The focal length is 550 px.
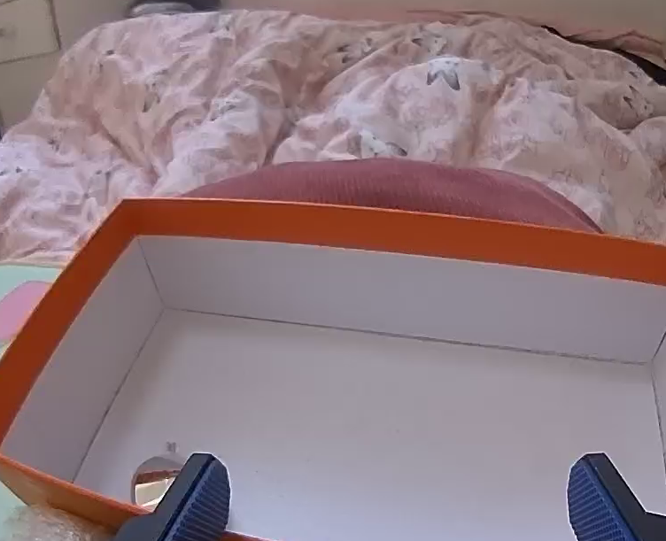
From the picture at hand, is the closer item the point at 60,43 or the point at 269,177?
the point at 269,177

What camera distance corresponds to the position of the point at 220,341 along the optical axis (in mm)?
245

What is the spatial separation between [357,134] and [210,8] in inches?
40.46

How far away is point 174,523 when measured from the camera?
8.4 cm

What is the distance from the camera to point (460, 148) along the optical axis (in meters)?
0.583

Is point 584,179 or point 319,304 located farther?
point 584,179

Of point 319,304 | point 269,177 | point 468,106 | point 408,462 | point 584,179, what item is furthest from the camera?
point 468,106

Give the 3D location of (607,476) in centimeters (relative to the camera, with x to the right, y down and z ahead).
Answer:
(5.1, 3.8, 8.8)

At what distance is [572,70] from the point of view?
2.774 ft

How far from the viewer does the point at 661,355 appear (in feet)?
0.654

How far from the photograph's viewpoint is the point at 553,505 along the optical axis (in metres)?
0.170

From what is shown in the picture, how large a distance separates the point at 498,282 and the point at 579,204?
338mm

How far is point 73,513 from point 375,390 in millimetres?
128

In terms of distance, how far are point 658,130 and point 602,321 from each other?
2.162ft

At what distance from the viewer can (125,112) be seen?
33.38 inches

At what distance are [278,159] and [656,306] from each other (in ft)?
1.897

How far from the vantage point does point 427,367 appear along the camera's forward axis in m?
0.224

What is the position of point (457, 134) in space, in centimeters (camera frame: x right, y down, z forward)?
(13.6, -15.5, 59.0)

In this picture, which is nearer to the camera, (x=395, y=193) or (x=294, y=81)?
(x=395, y=193)

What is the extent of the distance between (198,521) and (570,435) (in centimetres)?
15.6

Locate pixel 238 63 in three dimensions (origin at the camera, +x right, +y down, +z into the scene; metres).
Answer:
(-0.154, -0.327, 0.812)

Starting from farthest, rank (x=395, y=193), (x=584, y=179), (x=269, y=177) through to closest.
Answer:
(x=584, y=179), (x=269, y=177), (x=395, y=193)

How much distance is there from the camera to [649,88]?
0.773 m
